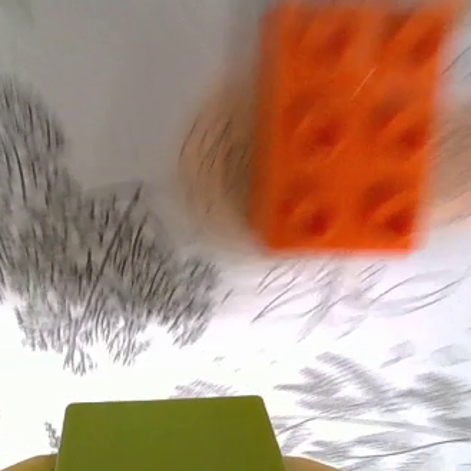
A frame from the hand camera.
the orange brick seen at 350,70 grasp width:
0.033 meters
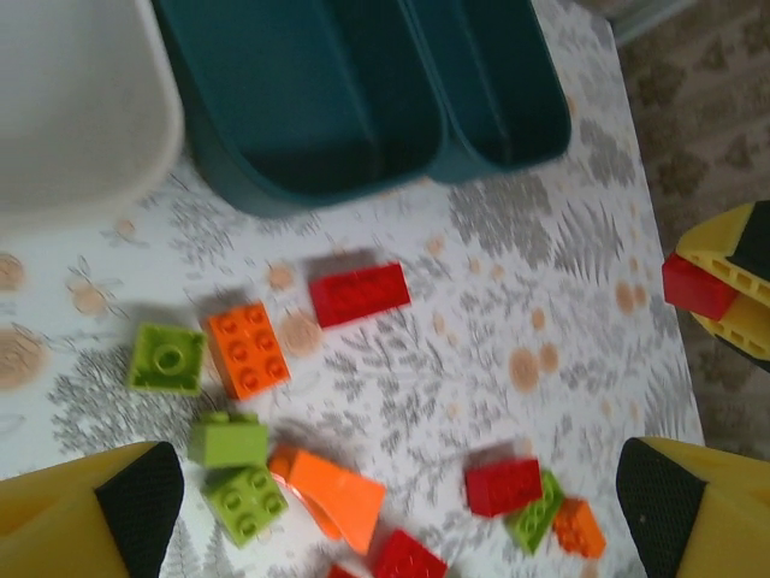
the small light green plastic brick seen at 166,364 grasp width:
0.031 meters
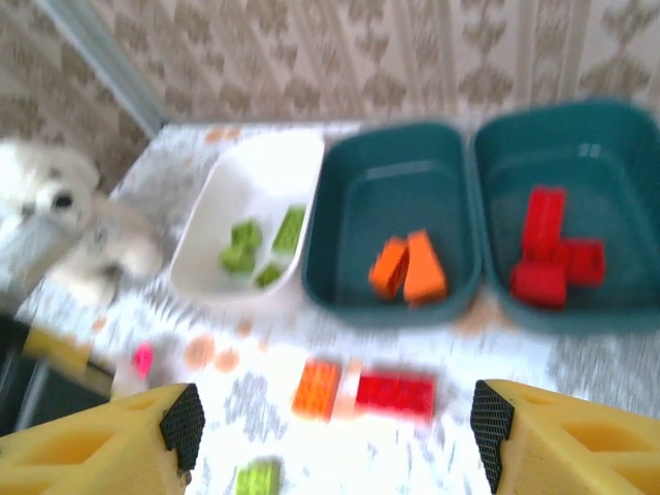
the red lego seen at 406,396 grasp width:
0.030 meters
